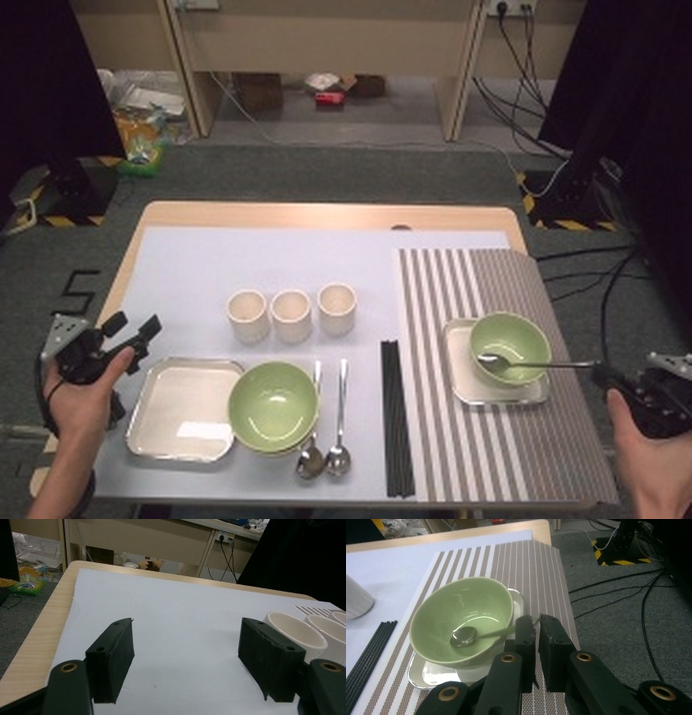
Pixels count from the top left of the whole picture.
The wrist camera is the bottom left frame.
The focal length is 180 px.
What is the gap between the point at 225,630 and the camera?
286mm

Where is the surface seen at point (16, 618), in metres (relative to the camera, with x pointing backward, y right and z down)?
(-1.070, -0.951, 0.007)

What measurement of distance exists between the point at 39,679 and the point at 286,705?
0.259 meters

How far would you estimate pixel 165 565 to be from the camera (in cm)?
226.1

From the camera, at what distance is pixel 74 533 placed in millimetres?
1345

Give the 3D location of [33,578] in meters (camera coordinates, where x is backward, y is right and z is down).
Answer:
(-1.345, -1.071, -0.292)

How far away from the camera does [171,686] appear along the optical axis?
17.9 centimetres

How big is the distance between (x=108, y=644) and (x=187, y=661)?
154 millimetres

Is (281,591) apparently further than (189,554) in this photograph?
No

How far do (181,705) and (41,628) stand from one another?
0.196 m

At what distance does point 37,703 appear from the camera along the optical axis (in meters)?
0.057

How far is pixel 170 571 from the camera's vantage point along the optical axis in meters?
2.299

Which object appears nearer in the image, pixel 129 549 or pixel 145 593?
pixel 145 593

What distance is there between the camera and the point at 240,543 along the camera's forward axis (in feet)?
5.458

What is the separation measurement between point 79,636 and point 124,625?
0.145m

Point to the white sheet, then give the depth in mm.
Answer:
[183, 609], 307 mm

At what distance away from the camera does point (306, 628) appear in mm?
209

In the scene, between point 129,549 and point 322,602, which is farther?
point 129,549
